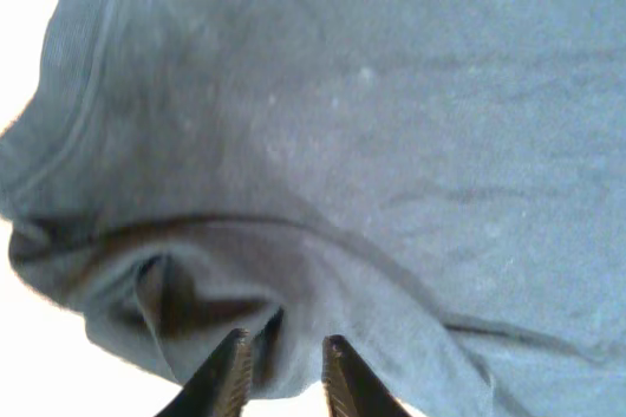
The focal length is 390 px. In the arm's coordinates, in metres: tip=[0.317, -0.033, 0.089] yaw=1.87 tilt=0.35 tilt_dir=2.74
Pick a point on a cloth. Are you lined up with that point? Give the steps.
Cloth: at (300, 170)
Spot straight below the gripper: (243, 246)
Error right in the picture ≈ 0.029 m
Error up in the picture ≈ 0.036 m
Picture right, in the arm's axes = (cos(yaw), sin(yaw)) = (cos(1.87), sin(1.87)) = (-0.295, 0.956)
Picture up, in the arm's axes = (-sin(yaw), cos(yaw)) = (-0.956, -0.295)
Move = error right * picture right + error up * picture up = 0.029 * (-0.295, 0.956) + 0.036 * (-0.956, -0.295) = (-0.043, 0.017) m
Target = tip + move = (0.317, -0.033) + (-0.043, 0.017) = (0.274, -0.016) m
Distance to move = sqrt((-0.043)^2 + 0.017^2) = 0.046 m
Lined up (within 0.02 m)? 0.046 >= 0.02, so no
